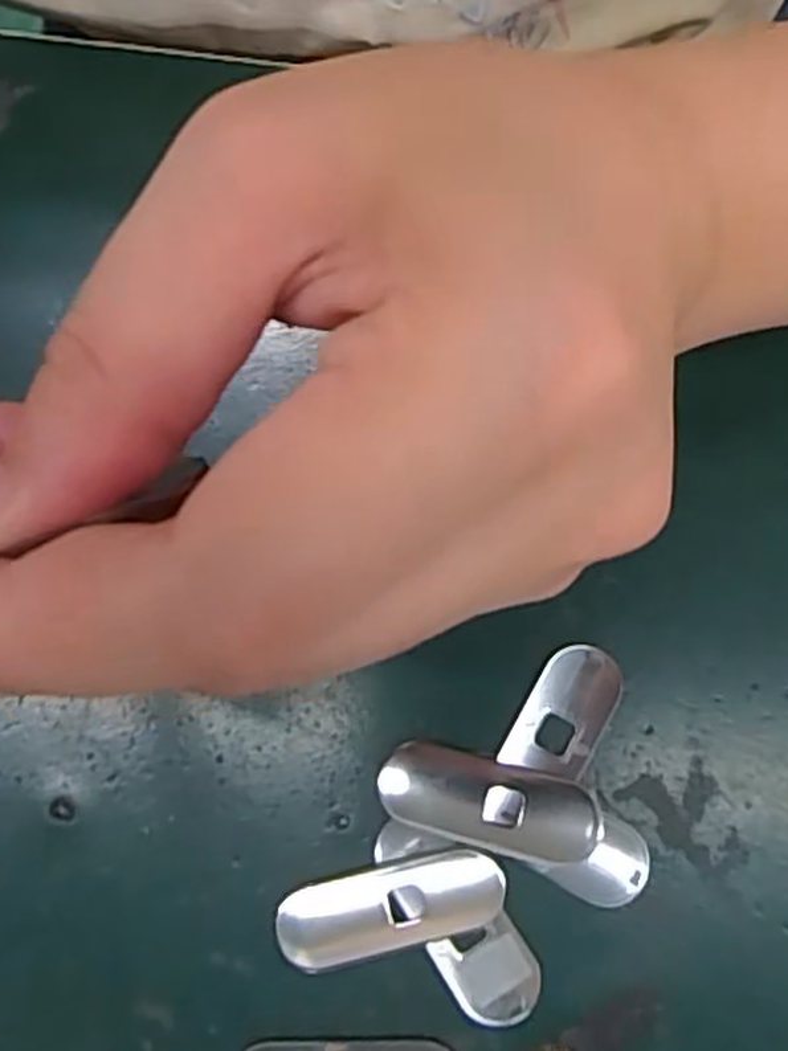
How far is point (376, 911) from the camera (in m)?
0.21
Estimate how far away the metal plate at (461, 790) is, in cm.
21.0
